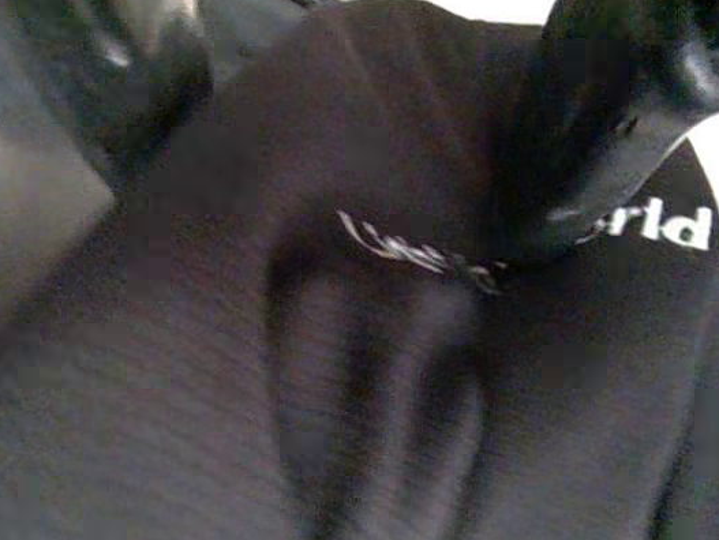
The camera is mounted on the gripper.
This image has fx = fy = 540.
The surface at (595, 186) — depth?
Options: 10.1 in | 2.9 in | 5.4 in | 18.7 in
2.9 in
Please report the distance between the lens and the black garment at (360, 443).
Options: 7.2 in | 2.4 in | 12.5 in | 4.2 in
2.4 in
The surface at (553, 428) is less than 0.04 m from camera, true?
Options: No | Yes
No
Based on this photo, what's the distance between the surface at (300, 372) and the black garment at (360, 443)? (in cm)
1.1 cm.
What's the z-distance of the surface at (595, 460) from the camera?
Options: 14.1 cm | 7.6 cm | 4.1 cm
7.6 cm
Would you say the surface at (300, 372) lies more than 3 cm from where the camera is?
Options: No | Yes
Yes
